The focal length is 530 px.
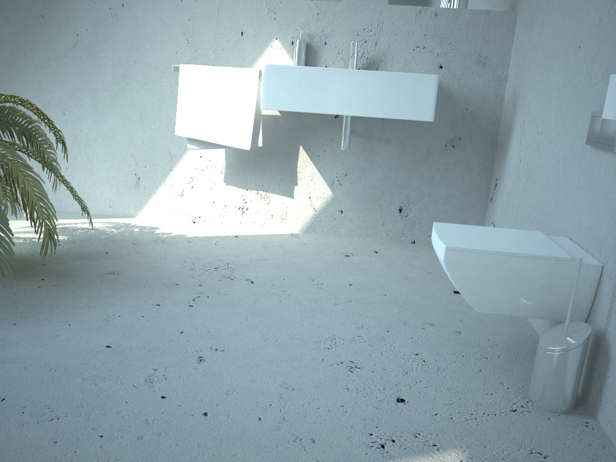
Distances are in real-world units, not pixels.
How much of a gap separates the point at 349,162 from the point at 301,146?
28cm

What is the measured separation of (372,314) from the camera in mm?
1998

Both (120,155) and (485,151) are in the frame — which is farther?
(120,155)

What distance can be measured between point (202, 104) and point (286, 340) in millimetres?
1453

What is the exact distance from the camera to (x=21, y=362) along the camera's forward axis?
1520 mm

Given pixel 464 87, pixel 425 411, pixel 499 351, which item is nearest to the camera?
pixel 425 411

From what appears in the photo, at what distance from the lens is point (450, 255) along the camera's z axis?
4.98ft

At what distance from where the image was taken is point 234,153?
296cm

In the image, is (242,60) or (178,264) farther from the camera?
(242,60)

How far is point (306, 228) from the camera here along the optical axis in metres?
3.02

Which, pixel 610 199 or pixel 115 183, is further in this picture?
pixel 115 183

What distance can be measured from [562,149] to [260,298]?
122 cm

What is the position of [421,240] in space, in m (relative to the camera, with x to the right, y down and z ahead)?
(0.63, 0.05, 2.96)

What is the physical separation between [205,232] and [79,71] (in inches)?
44.3

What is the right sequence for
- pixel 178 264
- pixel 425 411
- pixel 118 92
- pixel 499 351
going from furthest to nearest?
pixel 118 92 > pixel 178 264 > pixel 499 351 > pixel 425 411

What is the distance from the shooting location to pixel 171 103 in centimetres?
292

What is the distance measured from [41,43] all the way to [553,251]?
279 centimetres

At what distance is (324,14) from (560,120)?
1.35m

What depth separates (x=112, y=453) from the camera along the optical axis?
118 centimetres

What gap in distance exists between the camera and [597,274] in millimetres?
1484

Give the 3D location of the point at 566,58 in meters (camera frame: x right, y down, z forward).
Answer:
(0.92, -0.61, 1.90)

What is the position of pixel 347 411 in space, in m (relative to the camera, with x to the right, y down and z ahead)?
(0.10, 0.47, 1.39)

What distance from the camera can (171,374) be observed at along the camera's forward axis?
151 centimetres
